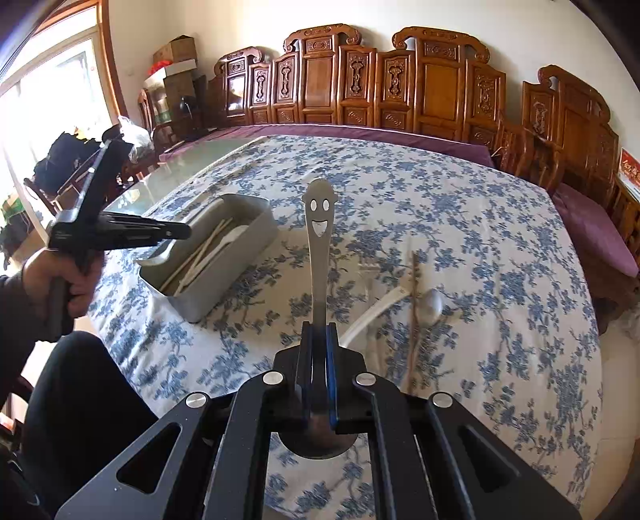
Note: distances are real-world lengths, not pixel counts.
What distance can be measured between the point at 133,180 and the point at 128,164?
0.359 m

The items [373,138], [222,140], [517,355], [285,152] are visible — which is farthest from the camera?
[373,138]

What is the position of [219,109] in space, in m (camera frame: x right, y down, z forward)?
(-0.817, -1.318, 1.594)

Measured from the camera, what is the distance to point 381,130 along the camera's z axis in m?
1.119

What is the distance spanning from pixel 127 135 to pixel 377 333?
2.281 m

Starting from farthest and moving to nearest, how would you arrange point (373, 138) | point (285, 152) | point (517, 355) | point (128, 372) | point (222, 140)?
point (373, 138) > point (222, 140) > point (285, 152) > point (128, 372) > point (517, 355)

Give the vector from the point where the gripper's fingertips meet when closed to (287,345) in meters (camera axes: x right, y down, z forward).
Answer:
(-0.035, 0.045, 0.127)

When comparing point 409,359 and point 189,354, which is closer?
point 409,359

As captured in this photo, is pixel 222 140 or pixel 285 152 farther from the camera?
pixel 222 140

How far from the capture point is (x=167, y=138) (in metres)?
1.425

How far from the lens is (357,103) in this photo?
3.768 ft

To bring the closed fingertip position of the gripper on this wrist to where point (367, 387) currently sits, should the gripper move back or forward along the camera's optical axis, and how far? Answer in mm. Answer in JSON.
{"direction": "back", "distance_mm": 54}

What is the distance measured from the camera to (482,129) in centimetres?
88.8

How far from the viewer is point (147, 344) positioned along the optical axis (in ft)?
0.861

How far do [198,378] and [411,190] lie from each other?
0.481m

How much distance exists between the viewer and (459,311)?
0.260 meters

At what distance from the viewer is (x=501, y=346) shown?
0.716 ft

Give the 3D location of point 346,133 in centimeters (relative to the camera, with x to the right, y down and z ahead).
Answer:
(14.2, -70.0, 111.7)

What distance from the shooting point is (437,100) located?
0.932 meters

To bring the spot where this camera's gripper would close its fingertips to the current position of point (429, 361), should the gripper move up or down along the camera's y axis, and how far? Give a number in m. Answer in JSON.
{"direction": "down", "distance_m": 0.058}

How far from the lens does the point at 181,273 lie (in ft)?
1.146

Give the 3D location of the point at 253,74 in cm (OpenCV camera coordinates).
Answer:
(-46.3, -140.5, 130.9)

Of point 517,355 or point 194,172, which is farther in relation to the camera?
point 194,172

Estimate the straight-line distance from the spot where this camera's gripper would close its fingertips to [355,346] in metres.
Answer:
0.125

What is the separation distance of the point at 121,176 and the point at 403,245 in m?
1.752

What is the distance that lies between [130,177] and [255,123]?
3.128 ft

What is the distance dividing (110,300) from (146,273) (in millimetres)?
139
